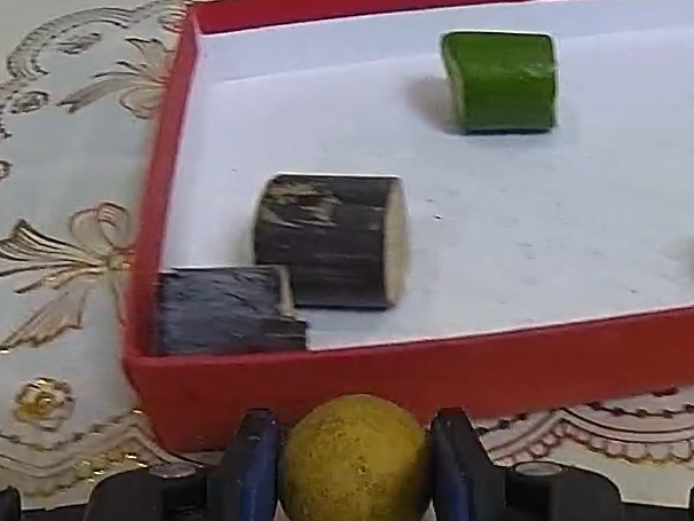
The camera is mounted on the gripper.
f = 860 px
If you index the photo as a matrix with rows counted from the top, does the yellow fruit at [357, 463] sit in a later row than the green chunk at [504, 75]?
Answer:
yes
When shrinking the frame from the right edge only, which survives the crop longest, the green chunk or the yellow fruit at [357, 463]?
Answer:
the yellow fruit
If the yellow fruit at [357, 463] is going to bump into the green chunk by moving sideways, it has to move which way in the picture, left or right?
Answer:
right
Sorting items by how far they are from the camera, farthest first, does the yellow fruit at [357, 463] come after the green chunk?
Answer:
yes
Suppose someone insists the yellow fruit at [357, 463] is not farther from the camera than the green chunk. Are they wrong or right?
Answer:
right
